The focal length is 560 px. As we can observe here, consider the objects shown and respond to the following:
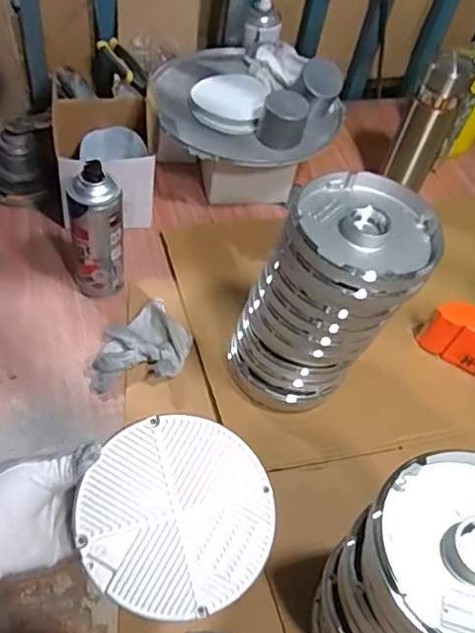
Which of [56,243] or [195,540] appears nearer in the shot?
[195,540]

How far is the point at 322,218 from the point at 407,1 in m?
0.672

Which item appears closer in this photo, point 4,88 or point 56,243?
point 56,243

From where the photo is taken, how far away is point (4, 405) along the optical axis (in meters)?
0.611

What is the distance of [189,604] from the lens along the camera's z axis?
35.2 cm

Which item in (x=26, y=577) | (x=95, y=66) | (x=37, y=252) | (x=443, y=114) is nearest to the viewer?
(x=26, y=577)

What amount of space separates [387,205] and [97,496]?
15.12 inches

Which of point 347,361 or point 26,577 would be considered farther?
point 347,361

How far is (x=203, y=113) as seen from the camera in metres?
0.813

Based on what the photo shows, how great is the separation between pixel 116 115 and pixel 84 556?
2.100 ft

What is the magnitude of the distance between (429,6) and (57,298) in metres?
0.789

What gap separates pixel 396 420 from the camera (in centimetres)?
66.9

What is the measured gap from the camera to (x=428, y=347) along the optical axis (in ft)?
2.424

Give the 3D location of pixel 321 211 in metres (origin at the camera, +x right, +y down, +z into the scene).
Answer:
(0.074, -0.091, 0.550)

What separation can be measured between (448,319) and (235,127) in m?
0.374

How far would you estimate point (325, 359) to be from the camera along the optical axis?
23.85 inches

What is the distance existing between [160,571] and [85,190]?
0.427 meters

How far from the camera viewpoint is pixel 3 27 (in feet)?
2.774

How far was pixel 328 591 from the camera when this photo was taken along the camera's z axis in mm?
451

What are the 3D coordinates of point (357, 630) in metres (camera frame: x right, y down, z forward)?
(0.094, 0.247, 0.416)

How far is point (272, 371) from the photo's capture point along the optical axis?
0.633m

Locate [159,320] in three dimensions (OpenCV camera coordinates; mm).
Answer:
(-98, 10, 692)

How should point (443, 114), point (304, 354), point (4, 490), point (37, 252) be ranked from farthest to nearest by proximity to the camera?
1. point (443, 114)
2. point (37, 252)
3. point (304, 354)
4. point (4, 490)
